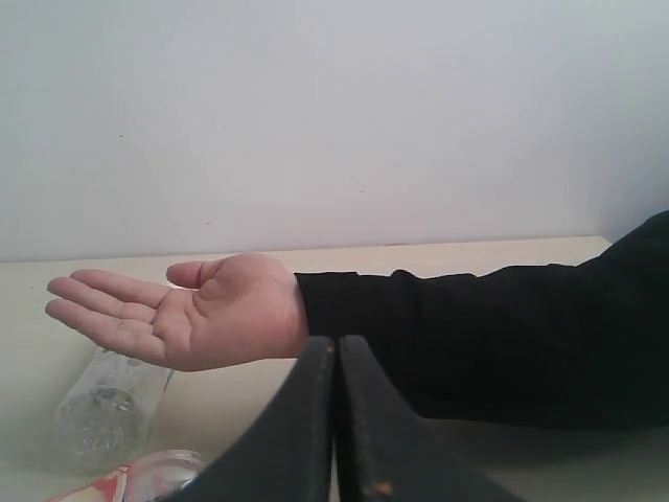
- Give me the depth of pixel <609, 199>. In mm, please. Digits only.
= 685
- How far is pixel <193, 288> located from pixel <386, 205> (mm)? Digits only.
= 377
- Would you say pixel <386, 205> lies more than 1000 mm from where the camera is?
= nope
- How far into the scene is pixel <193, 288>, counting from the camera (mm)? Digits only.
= 335
